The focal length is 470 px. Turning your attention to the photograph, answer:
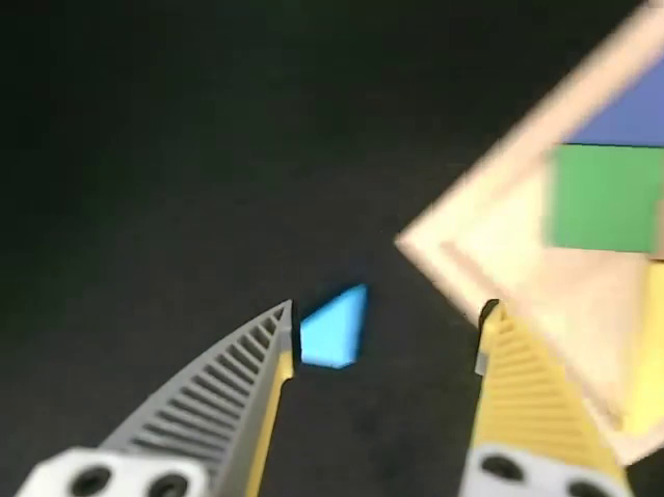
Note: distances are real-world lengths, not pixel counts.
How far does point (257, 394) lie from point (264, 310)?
0.10 meters

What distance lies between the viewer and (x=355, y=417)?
199mm

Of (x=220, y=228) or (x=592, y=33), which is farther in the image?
(x=220, y=228)

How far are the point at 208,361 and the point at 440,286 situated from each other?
0.10m

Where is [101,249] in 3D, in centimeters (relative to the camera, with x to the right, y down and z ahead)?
(-9.7, 0.0, 19.7)

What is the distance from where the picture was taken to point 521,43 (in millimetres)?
157

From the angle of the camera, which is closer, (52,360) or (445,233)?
(445,233)

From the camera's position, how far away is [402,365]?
7.51 inches

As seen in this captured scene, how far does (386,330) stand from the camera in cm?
18.8

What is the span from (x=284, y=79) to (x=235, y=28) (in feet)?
0.08

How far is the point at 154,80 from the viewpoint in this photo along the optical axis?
17.6 centimetres

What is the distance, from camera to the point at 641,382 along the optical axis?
7.05 inches

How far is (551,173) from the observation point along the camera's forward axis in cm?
16.6

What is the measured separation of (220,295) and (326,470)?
0.294 ft

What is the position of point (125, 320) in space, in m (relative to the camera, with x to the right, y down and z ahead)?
(-0.089, 0.031, 0.203)

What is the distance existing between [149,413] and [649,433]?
0.613ft

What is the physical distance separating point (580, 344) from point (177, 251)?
0.523ft

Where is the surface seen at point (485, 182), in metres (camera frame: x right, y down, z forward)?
(0.054, -0.023, 0.167)

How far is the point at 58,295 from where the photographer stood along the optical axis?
20.5 centimetres

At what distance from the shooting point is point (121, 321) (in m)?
0.20
